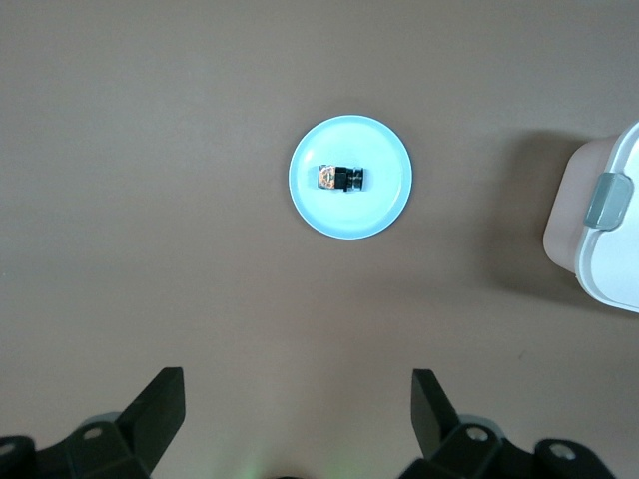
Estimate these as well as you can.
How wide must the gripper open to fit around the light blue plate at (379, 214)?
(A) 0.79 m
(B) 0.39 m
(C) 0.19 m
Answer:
C
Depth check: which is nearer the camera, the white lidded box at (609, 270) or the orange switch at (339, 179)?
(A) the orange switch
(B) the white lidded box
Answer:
B
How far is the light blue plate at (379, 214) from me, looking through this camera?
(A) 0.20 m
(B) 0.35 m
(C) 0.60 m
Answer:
C
